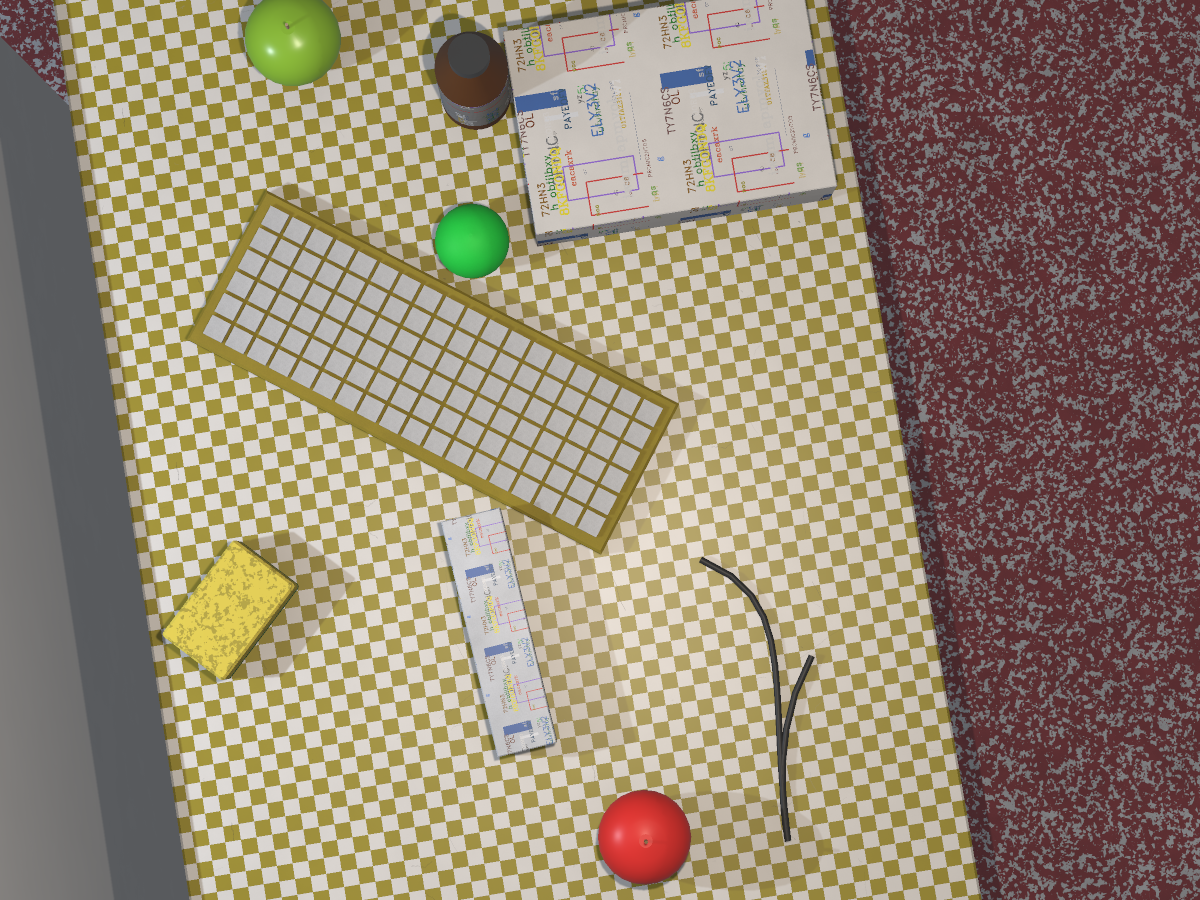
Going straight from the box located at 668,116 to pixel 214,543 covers 48cm.
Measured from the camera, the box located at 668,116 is 186cm away.
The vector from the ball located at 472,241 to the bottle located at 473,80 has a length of 13cm.
